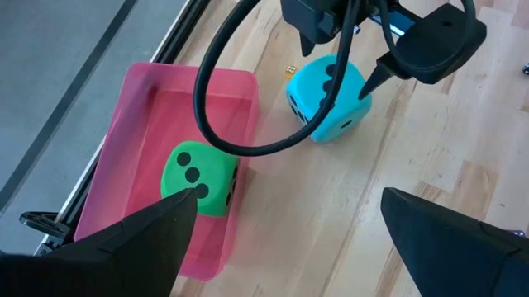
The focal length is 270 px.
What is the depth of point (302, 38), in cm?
30.2
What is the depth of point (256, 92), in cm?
33.9
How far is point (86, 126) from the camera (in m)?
1.46
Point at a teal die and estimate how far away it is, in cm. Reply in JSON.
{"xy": [309, 85], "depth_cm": 31.3}
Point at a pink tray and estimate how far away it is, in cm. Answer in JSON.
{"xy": [153, 124], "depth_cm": 41.6}
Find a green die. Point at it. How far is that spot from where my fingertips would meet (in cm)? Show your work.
Where the fingertips would meet: at (291, 197), depth ≈ 11.0 cm
Green die: at (201, 167), depth ≈ 30.3 cm
Forward = object depth - fingertip depth = 30.3 - 11.0 = 19.3 cm
Right of the fingertips ≈ -8.4 cm
Down from the fingertips ≈ 0.0 cm
Total distance = sqrt(forward^2 + right^2 + down^2) = sqrt(19.3^2 + (-8.4)^2 + 0.0^2) = 21.0 cm
